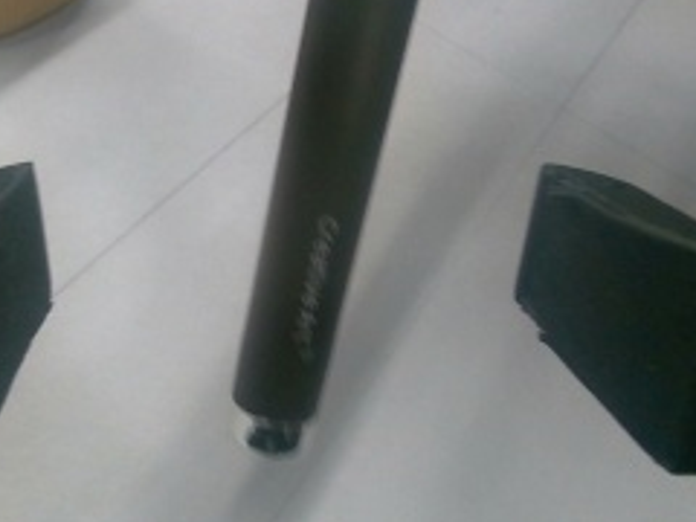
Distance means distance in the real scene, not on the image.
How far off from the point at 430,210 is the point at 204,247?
3.47 inches

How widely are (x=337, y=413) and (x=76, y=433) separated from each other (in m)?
0.076

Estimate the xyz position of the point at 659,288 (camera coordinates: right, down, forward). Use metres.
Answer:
(0.037, 0.003, 0.084)

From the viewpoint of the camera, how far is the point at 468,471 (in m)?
0.193

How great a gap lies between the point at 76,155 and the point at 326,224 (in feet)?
0.455

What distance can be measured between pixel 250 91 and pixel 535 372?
15.0 cm

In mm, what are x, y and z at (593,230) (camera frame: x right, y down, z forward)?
(33, -4, 92)

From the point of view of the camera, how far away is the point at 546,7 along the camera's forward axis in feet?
1.126

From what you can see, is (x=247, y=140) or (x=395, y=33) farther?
(x=247, y=140)

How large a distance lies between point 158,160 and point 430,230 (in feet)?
0.339

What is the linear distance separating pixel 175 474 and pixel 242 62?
0.171 m

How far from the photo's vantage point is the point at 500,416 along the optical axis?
20.7 centimetres

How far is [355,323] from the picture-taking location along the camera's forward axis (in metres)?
0.210

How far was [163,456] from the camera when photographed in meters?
0.169

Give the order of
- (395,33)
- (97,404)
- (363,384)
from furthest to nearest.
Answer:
1. (363,384)
2. (97,404)
3. (395,33)

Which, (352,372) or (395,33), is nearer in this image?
(395,33)

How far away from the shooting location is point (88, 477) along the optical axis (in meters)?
0.160

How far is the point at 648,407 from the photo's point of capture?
0.086 metres

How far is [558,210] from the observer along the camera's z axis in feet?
0.322

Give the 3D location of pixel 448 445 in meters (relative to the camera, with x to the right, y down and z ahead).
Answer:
(0.029, 0.055, 0.196)

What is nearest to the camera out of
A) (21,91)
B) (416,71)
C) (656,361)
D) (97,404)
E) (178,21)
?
(656,361)

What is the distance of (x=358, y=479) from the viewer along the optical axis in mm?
182

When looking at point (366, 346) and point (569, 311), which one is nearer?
point (569, 311)
